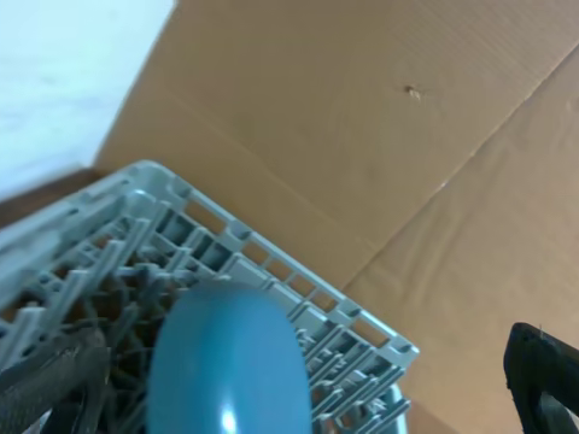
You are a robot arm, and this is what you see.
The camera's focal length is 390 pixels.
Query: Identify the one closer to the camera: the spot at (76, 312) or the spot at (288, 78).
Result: the spot at (76, 312)
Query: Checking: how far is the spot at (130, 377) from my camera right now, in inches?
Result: 14 inches
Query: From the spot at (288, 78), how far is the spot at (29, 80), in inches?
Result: 11 inches
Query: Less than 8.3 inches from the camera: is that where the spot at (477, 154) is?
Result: no
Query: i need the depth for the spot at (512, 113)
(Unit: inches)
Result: 18 inches
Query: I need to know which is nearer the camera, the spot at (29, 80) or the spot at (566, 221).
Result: the spot at (29, 80)
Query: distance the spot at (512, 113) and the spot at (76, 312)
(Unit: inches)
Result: 21 inches
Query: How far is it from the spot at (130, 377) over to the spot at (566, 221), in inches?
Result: 21 inches
